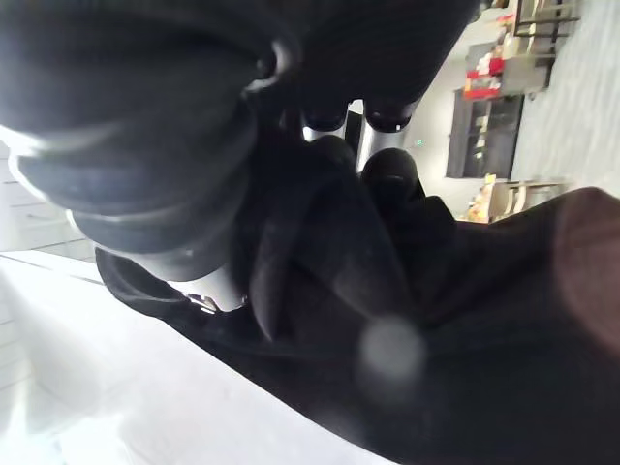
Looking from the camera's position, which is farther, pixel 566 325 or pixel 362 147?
pixel 362 147

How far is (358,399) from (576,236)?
0.255 ft

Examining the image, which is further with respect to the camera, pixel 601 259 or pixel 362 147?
pixel 362 147

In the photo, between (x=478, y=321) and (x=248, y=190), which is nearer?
(x=248, y=190)

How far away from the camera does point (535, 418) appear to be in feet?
0.252

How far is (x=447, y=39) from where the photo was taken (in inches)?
2.41

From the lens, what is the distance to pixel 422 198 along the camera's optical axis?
0.341 feet

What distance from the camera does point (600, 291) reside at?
7.5 cm

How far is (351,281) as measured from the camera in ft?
0.262

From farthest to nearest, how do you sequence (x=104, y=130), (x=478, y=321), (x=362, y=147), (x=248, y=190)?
(x=362, y=147) → (x=478, y=321) → (x=248, y=190) → (x=104, y=130)

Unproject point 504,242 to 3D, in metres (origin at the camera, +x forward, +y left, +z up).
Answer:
(0.090, -0.063, 0.001)

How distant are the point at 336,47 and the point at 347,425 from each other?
0.100 meters

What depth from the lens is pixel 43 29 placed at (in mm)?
29

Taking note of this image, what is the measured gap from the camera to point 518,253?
0.283 ft

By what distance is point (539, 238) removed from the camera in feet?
0.280

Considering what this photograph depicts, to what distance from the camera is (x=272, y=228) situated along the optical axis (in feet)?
0.236

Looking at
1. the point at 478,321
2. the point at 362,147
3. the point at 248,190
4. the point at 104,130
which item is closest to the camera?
the point at 104,130

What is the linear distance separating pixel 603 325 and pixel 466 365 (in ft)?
0.118

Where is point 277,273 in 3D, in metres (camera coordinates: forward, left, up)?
(0.078, 0.006, -0.008)

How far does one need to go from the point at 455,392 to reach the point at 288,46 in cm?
10.0

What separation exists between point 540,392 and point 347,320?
0.186 ft

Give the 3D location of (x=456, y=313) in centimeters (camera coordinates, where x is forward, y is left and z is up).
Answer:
(8.7, -4.7, -2.1)

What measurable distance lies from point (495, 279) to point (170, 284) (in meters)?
0.092
